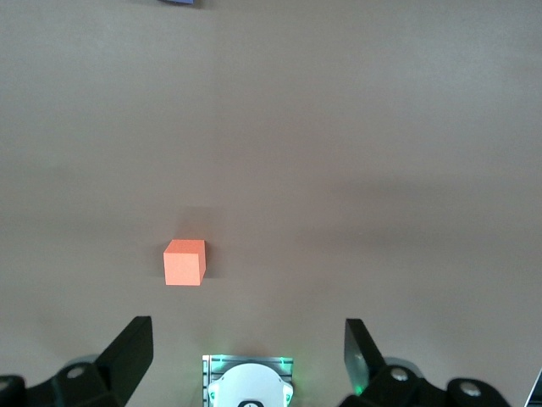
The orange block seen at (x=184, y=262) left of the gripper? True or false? True.
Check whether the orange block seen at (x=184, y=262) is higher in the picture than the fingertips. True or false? True.
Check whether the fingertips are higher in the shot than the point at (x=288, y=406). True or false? True.
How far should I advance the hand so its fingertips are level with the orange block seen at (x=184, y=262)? Looks like 40 cm.
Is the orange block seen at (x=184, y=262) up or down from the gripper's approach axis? It's down in the gripper's frame.
